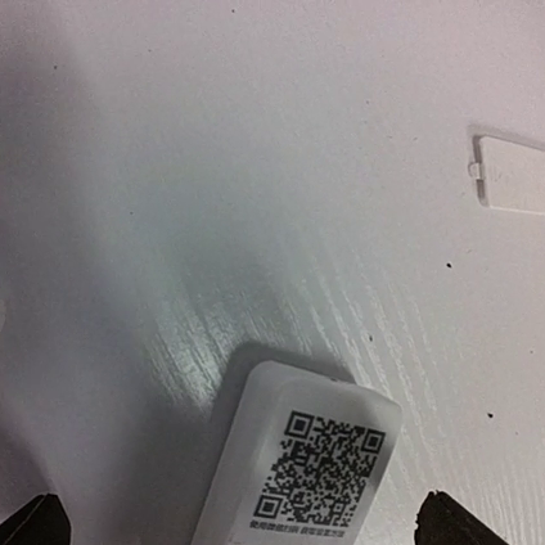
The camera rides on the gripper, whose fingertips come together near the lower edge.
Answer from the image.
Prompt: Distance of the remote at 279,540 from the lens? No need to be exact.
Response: 9cm

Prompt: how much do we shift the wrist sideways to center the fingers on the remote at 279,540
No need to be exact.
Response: 1cm to the right

